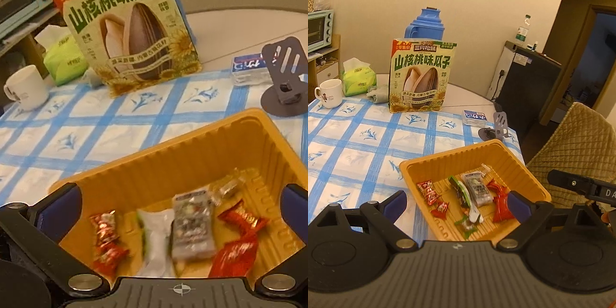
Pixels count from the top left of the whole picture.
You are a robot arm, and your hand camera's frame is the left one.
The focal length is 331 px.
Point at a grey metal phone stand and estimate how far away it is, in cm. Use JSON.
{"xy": [288, 77], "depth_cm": 43.3}
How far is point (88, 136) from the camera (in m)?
0.571
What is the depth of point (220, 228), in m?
0.341
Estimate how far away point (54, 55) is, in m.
0.774
